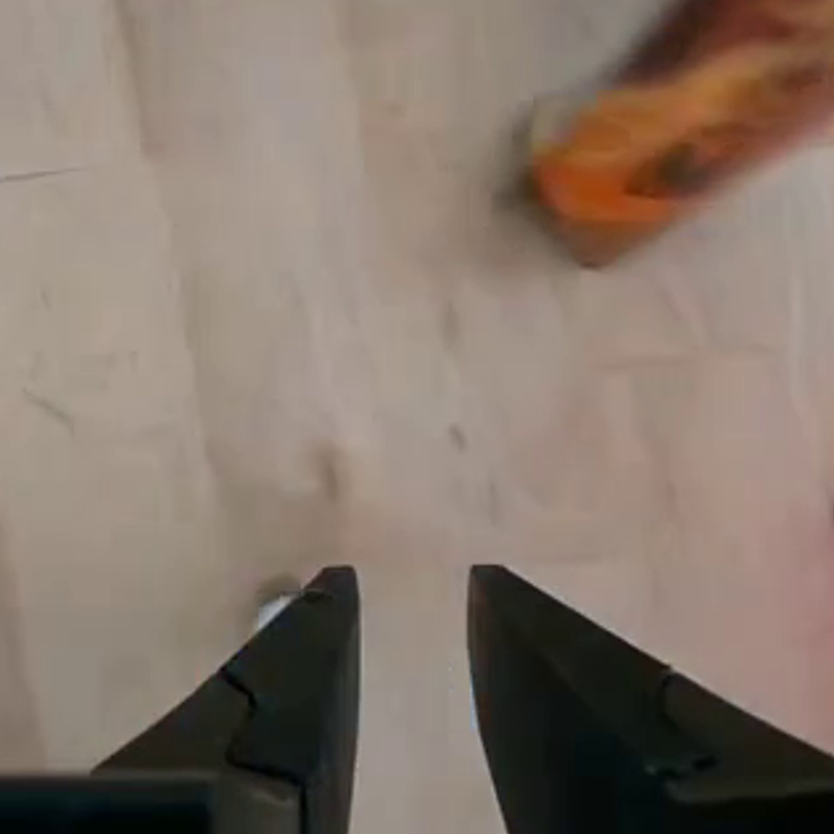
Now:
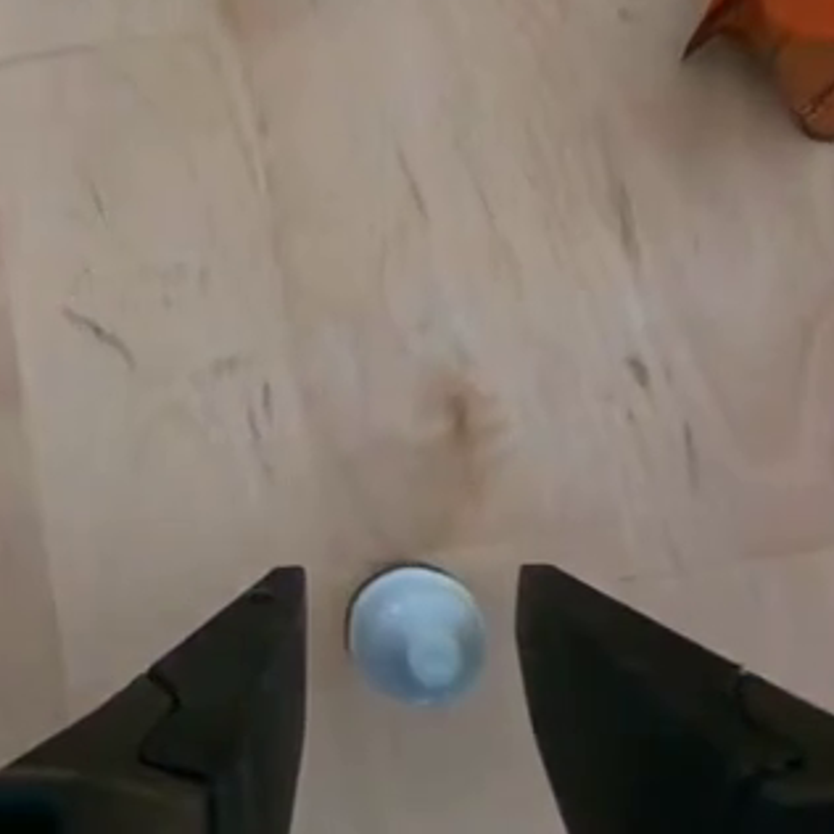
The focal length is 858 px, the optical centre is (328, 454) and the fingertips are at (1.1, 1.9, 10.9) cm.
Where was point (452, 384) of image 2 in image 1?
[324, 448]
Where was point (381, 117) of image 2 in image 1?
[272, 242]
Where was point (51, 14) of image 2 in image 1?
[4, 145]
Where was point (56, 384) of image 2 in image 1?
[15, 446]
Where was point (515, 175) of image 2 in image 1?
[371, 290]
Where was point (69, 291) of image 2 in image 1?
[25, 374]
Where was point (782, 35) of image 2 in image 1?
[558, 209]
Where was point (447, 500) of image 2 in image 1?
[319, 533]
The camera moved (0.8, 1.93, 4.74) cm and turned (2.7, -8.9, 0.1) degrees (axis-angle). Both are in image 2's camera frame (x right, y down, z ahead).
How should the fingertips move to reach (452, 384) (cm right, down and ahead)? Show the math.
Same point in image 1: (324, 448)
Lens distortion: small
With the camera's turn undone = (324, 448) rotated by (-2.7, 8.9, -0.1) degrees = (458, 489)
Shift in y = 489 - 384 = 105 px
Pixels from centre = 489 - 454 = 35 px
Depth = (focal length × move down - pixels from centre × move ahead) / shift = (858 × 1.93 - 35 × 4.74) / 105 = (1655.94 - 165.9) / 105 = 1490.04 / 105 = 14.2 cm
Right of the camera = (x - centre x) × depth / focal length = (452 - 328) × 14.2 / 858 = 2.1 cm
Down from the camera = (y - centre y) × depth / focal length = (384 - 454) × 14.2 / 858 = -1.2 cm
From the fingertips = (right, down, depth) - fingertips = (2.1, -1.2, 14.2) - (1.1, 1.9, 10.9) = (1.0, -3.1, 3.3) cm
Between the fingers? no
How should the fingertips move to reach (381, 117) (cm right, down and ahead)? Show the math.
Same point in image 1: (272, 242)
Lens distortion: small
With the camera's turn undone = (272, 242) rotated by (-2.7, 8.9, -0.1) degrees = (405, 284)
Shift in y = 284 - 117 = 167 px
Pixels from centre = 284 - 454 = -170 px
Depth = (focal length × move down - pixels from centre × move ahead) / shift = (858 × 1.93 - (-170) × 4.74) / 167 = (1655.94 - (-805.8)) / 167 = 2461.74 / 167 = 14.7 cm
Right of the camera = (x - centre x) × depth / focal length = (381 - 328) × 14.7 / 858 = 0.9 cm
Down from the camera = (y - centre y) × depth / focal length = (117 - 454) × 14.7 / 858 = -5.8 cm
From the fingertips = (right, down, depth) - fingertips = (0.9, -5.8, 14.7) - (1.1, 1.9, 10.9) = (-0.2, -7.7, 3.8) cm
Between the fingers? no
